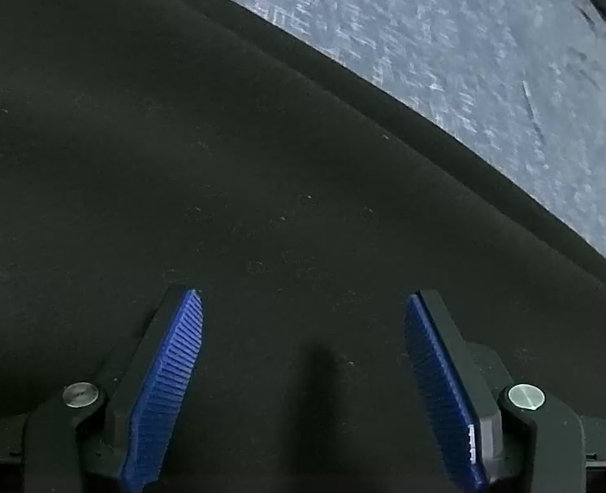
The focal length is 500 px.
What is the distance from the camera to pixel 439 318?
0.106 meters

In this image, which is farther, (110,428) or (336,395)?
(336,395)

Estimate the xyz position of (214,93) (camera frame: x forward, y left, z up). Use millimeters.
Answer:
(169, 31, 54)

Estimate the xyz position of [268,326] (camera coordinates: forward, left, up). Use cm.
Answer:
(15.6, 1.1, -2.5)

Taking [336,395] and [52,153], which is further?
[336,395]

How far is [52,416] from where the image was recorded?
71mm

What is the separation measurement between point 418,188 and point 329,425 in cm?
11.1

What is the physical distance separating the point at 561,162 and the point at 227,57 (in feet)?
1.147

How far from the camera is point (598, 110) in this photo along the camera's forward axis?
55.6 centimetres

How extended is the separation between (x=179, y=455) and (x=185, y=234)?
0.066m

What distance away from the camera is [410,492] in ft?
0.518

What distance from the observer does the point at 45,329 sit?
0.114 m

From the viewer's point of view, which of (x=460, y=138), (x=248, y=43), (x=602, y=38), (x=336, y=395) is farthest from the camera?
(x=602, y=38)

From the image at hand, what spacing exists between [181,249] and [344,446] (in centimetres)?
8.1

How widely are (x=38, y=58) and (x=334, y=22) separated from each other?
7.12 inches

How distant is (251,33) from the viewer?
0.186m

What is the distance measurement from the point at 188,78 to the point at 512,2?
1.661ft

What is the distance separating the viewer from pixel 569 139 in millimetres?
436

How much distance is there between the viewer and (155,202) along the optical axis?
145 millimetres

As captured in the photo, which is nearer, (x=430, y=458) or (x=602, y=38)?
(x=430, y=458)

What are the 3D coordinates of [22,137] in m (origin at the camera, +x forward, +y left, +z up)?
(0.123, 0.080, 0.028)

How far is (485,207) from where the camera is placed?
0.241 meters

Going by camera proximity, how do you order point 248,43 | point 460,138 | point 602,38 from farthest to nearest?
point 602,38, point 460,138, point 248,43
